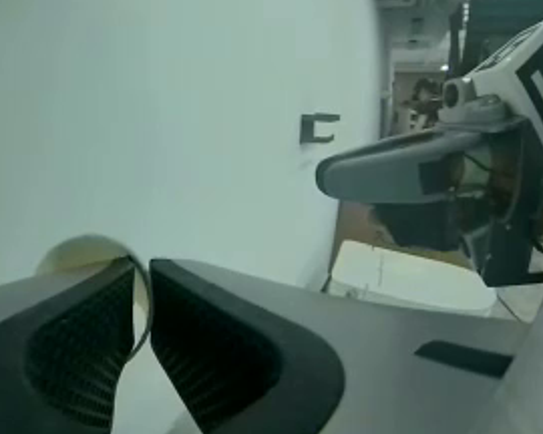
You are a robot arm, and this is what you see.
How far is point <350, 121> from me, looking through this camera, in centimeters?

Point <350, 121> sits about 201 centimeters away.

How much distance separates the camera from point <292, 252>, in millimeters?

Estimated at 1212 millimeters.

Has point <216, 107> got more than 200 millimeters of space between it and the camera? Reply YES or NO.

YES.

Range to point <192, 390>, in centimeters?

Maybe 11 centimeters.

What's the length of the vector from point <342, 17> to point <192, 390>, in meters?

I'd say 1.93 meters.

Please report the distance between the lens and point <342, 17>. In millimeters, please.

Its depth is about 1583 millimeters.

